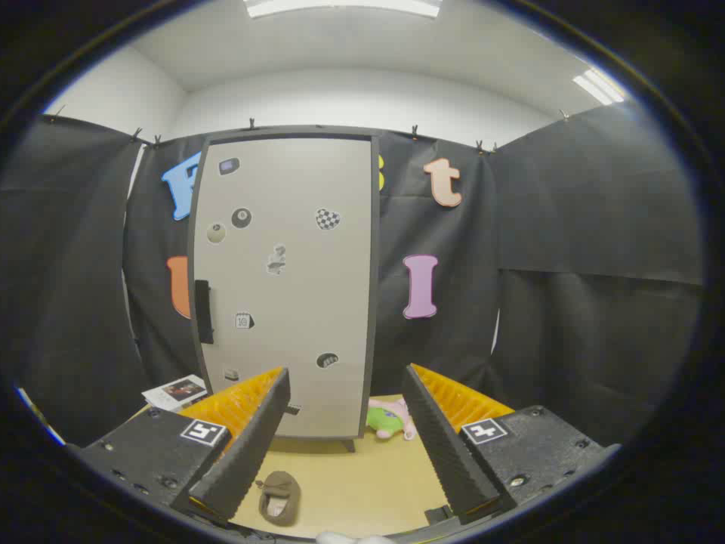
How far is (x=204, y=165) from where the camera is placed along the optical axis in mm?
427

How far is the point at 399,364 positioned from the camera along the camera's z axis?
1106 millimetres

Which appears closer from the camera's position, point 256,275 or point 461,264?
point 256,275

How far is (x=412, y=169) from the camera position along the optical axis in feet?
3.602

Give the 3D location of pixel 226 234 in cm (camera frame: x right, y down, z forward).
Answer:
(-27.0, -8.9, 44.0)

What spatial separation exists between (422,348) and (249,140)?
115.5cm

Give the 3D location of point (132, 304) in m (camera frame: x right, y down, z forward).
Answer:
(-1.089, 0.167, 0.787)

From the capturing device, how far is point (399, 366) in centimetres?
110.7

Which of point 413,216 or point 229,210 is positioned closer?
point 229,210

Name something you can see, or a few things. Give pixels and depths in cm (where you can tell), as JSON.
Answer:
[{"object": "dark handle", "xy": [203, 311], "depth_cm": 43.1}, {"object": "printed leaflet", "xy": [175, 391], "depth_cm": 56.9}, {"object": "small brown shoe", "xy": [279, 497]}, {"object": "shoe cabinet", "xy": [285, 287], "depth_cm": 46.4}]

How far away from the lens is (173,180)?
2.884ft

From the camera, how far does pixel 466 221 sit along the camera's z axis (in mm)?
1129

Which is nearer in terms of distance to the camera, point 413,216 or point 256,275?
point 256,275

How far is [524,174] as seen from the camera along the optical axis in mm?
934

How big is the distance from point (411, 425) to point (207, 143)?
1097 millimetres

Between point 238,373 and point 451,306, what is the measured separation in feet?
3.205

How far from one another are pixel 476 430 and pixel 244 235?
0.494m

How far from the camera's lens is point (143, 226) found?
0.827 m
